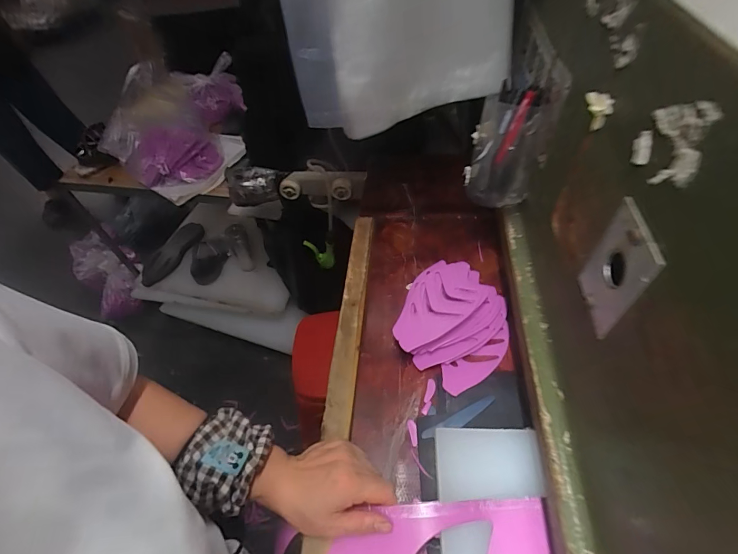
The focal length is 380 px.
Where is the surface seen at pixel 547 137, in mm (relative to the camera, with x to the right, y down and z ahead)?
(192, -149, 409)

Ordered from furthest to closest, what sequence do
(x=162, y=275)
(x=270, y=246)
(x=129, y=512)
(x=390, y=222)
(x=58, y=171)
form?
(x=58, y=171) → (x=162, y=275) → (x=270, y=246) → (x=390, y=222) → (x=129, y=512)

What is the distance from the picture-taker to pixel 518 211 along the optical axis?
50.5 centimetres

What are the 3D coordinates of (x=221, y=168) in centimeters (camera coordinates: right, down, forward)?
(-44.7, -32.8, 115.9)

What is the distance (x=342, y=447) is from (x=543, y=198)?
0.36 metres

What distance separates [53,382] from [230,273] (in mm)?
1307

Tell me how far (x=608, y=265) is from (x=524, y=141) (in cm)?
20.3

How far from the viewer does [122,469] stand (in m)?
0.21

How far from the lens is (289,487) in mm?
358

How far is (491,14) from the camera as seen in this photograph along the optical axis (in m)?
0.46

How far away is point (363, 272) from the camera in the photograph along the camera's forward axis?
1.859ft

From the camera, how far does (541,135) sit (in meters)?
0.41

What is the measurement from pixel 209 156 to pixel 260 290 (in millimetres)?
493

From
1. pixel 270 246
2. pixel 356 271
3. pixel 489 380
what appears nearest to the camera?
pixel 489 380

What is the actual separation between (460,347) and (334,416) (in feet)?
0.58

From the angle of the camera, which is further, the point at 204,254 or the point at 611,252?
the point at 204,254

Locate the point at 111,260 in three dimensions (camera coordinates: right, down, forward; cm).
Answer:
(-117.0, -7.5, 173.8)

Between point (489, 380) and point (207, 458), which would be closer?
point (207, 458)

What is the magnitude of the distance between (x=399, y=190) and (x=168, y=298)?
114.6 centimetres

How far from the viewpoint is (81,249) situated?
1.76m

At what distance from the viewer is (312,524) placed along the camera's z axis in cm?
35.2

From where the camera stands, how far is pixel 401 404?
1.509 ft

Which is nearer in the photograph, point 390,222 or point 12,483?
point 12,483
